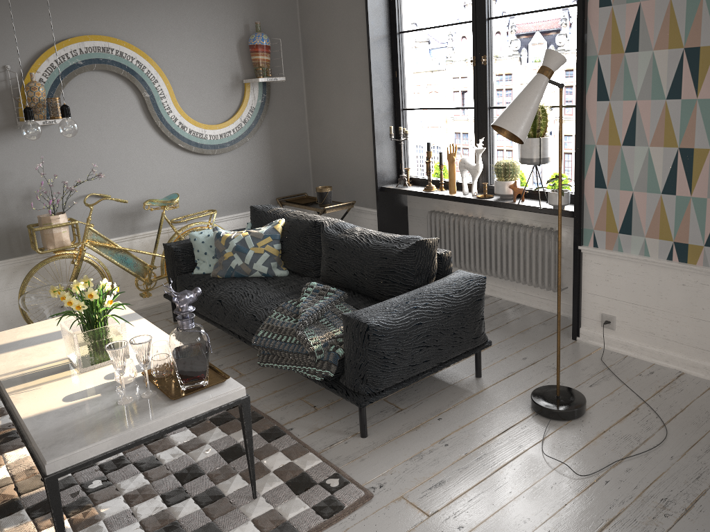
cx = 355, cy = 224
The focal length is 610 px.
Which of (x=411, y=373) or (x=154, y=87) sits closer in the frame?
(x=411, y=373)

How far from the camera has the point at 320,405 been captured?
3.18 meters

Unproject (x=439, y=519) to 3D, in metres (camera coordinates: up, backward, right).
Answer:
(-1.11, -2.30, 0.32)

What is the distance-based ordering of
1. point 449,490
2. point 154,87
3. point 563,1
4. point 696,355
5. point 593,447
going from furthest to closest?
point 563,1 → point 154,87 → point 696,355 → point 593,447 → point 449,490

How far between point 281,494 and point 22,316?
2.60 metres

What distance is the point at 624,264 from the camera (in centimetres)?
345

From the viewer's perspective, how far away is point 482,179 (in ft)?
14.6

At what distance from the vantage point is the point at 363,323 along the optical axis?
2714mm

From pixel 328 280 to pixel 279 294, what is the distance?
0.31 m

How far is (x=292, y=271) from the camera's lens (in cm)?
413

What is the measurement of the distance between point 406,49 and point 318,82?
0.85 meters

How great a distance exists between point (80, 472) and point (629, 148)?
10.3 feet

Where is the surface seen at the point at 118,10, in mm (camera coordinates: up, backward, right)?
(1555, -4451, -1713)

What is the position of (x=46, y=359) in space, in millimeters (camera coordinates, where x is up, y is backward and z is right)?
(-599, -2716, -1365)

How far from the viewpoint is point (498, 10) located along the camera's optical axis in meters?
40.2

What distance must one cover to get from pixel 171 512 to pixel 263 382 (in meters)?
1.10

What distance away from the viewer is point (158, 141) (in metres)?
4.76

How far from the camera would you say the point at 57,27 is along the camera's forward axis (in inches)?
166

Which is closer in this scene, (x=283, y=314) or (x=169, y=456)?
(x=169, y=456)

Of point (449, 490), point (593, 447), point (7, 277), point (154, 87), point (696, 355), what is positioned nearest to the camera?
point (449, 490)

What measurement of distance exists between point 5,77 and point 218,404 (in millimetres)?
3016

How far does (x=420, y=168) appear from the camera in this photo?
48.6m

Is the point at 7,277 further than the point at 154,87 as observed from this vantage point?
No
